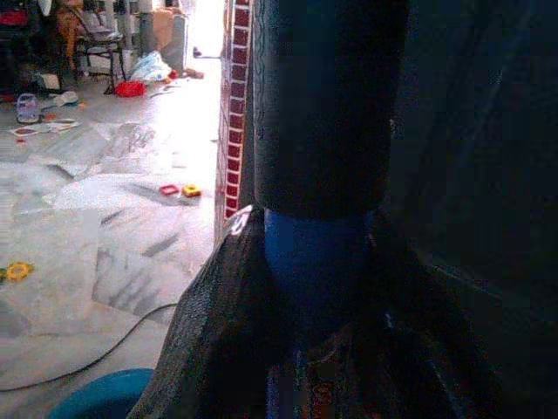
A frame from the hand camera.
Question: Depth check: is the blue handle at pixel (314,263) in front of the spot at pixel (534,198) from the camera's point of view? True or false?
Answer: true

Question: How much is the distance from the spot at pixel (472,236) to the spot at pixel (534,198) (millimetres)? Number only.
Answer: 68

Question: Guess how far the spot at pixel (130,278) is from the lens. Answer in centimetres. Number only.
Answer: 110.0

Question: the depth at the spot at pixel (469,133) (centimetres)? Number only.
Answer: 33.8

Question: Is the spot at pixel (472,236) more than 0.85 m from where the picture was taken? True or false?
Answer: false

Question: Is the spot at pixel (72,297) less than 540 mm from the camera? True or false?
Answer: false

